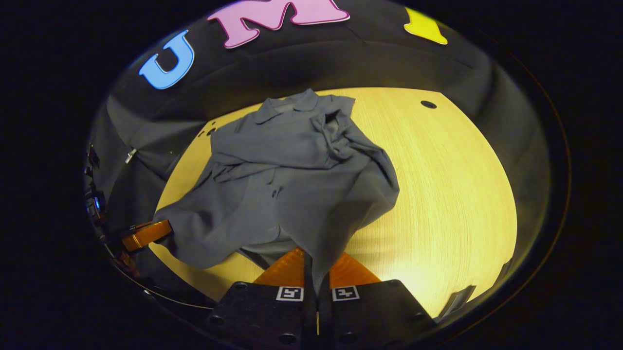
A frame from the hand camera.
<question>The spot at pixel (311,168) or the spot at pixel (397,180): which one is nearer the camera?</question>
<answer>spot at pixel (397,180)</answer>
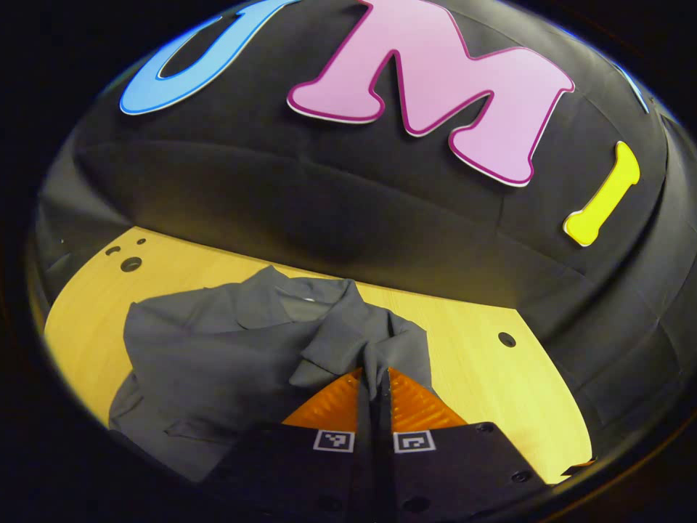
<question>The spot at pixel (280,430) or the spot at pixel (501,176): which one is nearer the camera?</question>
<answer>spot at pixel (280,430)</answer>
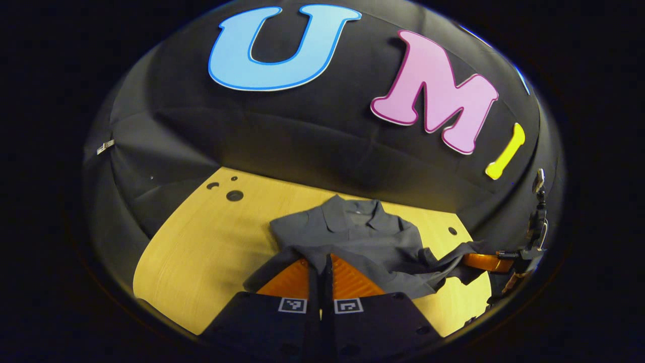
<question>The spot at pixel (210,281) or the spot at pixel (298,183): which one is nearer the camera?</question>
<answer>spot at pixel (210,281)</answer>
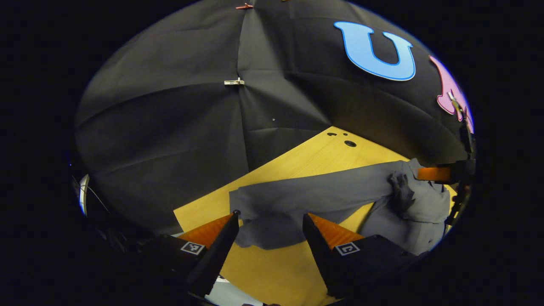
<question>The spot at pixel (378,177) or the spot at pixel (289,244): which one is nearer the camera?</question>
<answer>spot at pixel (289,244)</answer>
